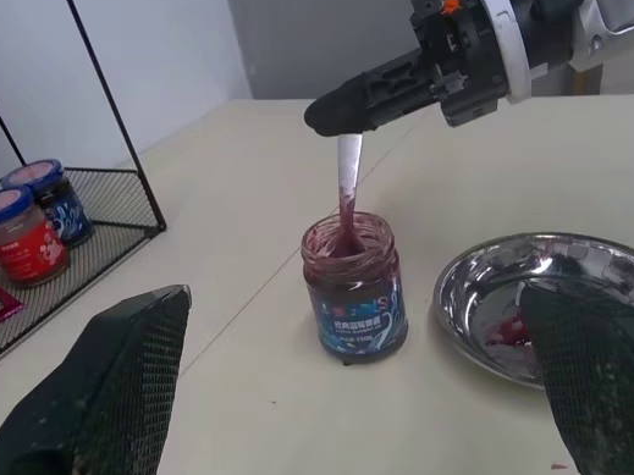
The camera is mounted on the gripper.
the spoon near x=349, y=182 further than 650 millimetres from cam no
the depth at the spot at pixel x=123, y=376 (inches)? 3 inches
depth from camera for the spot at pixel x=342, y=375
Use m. 0.28 metres
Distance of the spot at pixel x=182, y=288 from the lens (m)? 0.10 metres
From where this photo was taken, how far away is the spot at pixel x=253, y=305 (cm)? 36 centimetres
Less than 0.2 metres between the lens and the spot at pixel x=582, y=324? yes
